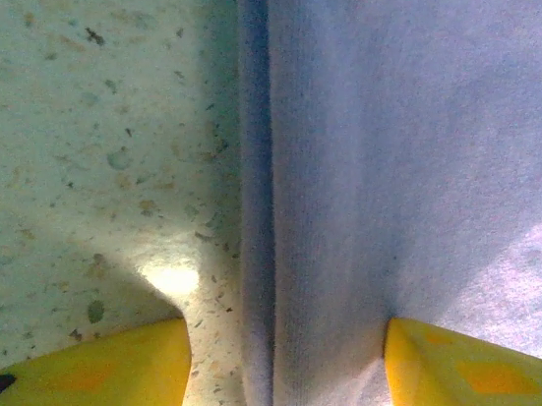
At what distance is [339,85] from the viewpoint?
2.77 inches

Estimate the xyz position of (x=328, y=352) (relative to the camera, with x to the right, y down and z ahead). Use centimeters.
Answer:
(1.3, 3.5, 8.9)

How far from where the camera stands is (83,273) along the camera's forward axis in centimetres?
7.5

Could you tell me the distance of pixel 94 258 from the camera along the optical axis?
7.5cm

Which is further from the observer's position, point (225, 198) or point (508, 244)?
point (508, 244)

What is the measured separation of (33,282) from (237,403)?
69 mm

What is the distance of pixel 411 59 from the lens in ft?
0.253

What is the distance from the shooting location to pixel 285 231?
0.076m

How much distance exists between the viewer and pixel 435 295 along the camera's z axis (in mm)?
103

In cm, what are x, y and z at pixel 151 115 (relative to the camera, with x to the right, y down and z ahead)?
(-2.1, -1.5, 6.8)

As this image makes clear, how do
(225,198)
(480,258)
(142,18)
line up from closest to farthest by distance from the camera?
(142,18)
(225,198)
(480,258)

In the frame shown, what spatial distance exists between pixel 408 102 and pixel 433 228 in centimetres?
3.4

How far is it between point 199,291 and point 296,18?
0.061 metres

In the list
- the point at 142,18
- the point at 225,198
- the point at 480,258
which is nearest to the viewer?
the point at 142,18

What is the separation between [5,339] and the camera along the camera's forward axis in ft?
0.243

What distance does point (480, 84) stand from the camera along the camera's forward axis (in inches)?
3.46

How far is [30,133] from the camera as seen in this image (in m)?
0.061

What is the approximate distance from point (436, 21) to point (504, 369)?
0.223 ft

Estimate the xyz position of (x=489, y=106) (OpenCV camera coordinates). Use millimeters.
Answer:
(54, -24, 92)

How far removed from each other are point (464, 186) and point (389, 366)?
0.049m

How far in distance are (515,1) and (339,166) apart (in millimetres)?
57

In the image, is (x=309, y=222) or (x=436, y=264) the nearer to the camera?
(x=309, y=222)
